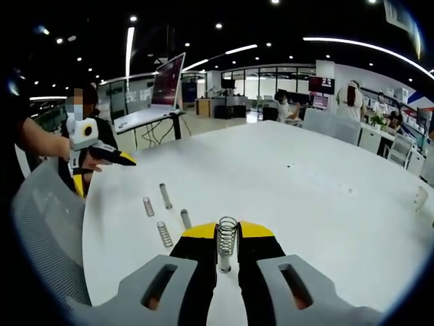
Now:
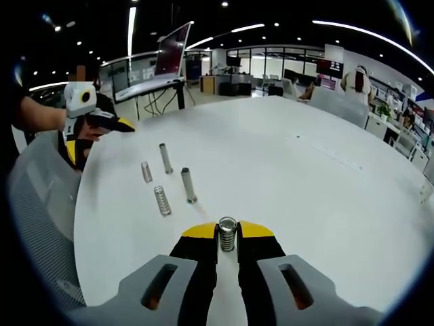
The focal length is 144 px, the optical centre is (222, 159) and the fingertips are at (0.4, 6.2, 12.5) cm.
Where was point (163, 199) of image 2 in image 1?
[165, 232]
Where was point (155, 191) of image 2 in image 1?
[158, 226]
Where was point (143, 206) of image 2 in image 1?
[147, 238]
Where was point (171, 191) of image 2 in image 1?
[172, 225]
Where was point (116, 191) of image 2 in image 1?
[121, 223]
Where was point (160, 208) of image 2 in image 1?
[163, 241]
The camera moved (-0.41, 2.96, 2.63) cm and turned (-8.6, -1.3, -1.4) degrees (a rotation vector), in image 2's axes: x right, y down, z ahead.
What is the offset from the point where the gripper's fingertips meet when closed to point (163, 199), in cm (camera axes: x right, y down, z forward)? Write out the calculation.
Same point in image 1: (165, 232)
Lens distortion: too large to triangulate
Depth by eye ≈ 19.7 cm
Right of the camera ≈ -8.8 cm
Down from the camera ≈ 5.9 cm
Offset = (right, down, depth) − fingertips = (-8.8, 5.9, 19.7) − (0.4, 6.2, 12.5) = (-9.2, -0.3, 7.2) cm
Is that point where the fingertips would close? no
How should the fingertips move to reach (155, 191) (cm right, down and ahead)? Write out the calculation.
Same point in image 1: (158, 226)
Lens distortion: too large to triangulate
Depth by eye ≈ 20.7 cm
Right of the camera ≈ -10.7 cm
Down from the camera ≈ 5.1 cm
Offset = (right, down, depth) − fingertips = (-10.7, 5.1, 20.7) − (0.4, 6.2, 12.5) = (-11.1, -1.1, 8.2) cm
Is that point where the fingertips would close? no
